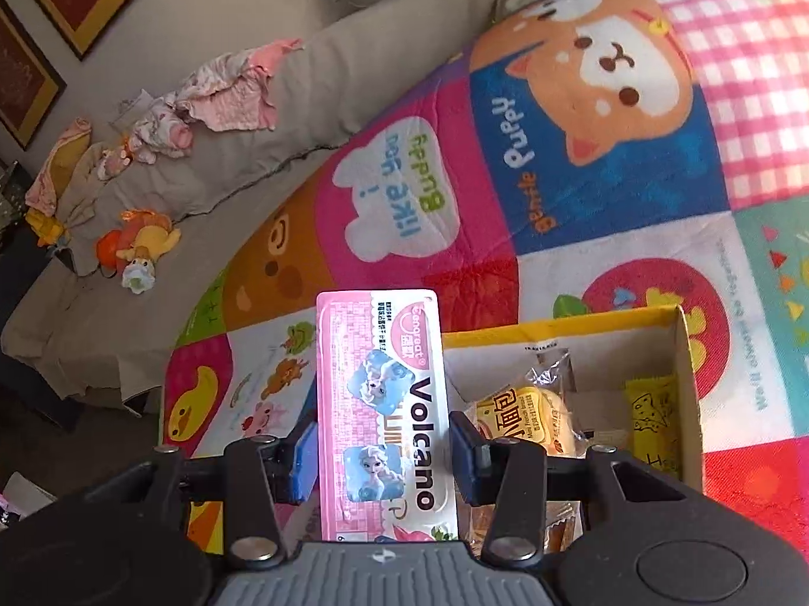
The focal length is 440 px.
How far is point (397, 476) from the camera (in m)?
0.122
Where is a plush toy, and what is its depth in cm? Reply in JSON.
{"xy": [147, 236], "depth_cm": 125.5}
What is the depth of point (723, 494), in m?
0.181
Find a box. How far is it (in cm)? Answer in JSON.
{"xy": [614, 347], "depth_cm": 23.0}
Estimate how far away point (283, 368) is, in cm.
48.2
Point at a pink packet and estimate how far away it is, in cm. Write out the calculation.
Pixel: (385, 475)
Edges: (319, 419), (447, 412)
Size in pixels = sqrt((447 - 319)^2 + (419 - 412)^2) = 128 px
Real size ≈ 3.8 cm
Distance from the camera = focal length * real size / size in pixels = 440 * 3.8 / 128 = 13.1 cm
